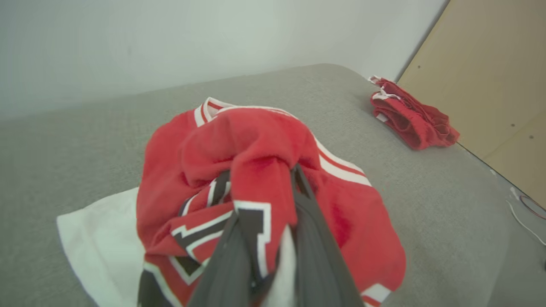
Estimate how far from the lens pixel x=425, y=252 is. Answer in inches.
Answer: Around 9.1 inches.
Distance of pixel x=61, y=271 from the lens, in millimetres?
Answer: Around 134 millimetres.
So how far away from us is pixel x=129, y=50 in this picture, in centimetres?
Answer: Around 37.5 centimetres.
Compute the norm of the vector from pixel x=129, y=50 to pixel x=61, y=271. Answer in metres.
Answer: Around 0.396 metres.
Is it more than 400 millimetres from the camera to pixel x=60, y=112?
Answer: No.
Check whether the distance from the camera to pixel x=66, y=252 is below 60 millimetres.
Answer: No.
